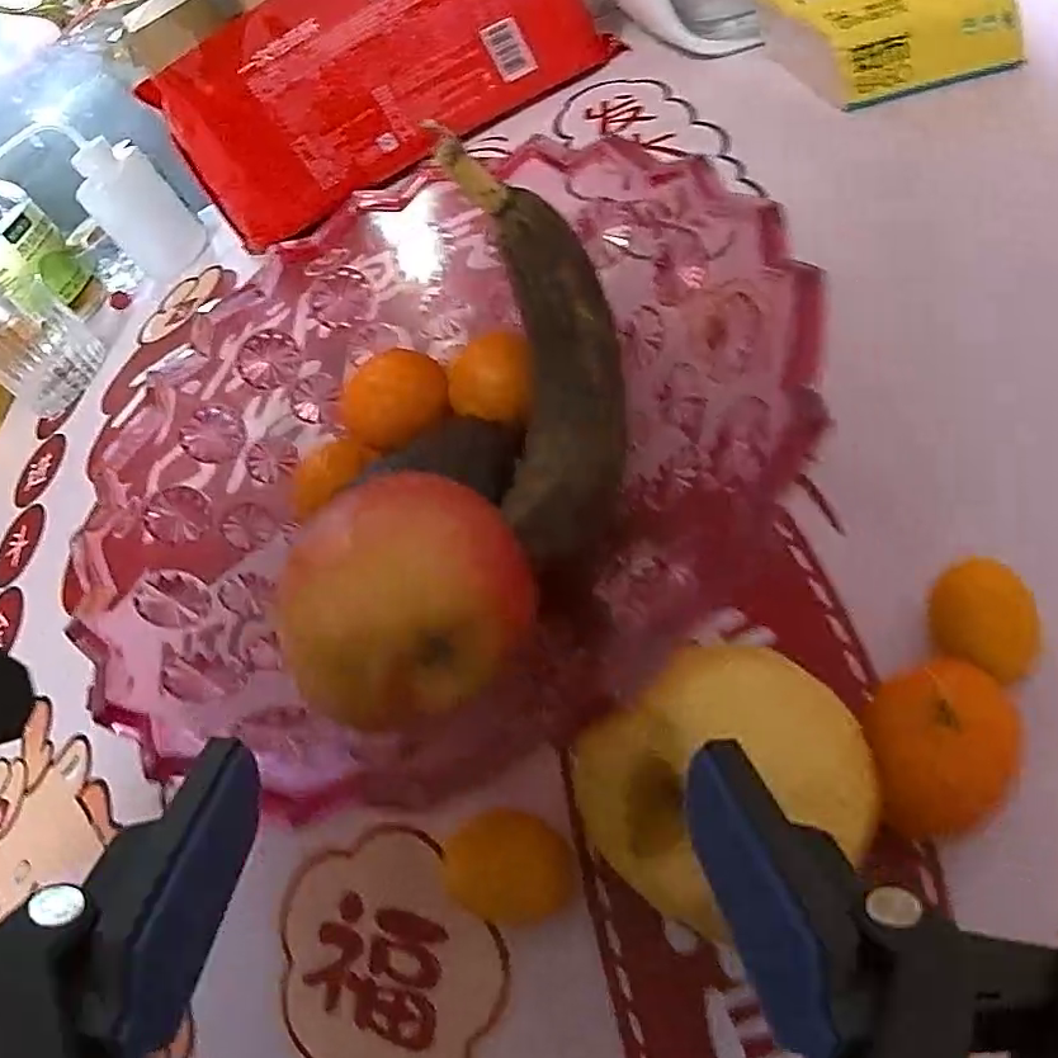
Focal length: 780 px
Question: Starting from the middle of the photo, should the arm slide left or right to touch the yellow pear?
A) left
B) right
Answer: B)

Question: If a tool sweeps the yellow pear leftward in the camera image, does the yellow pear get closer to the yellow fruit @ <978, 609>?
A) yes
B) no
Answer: B)

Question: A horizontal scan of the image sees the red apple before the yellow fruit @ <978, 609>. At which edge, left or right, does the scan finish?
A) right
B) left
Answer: A)

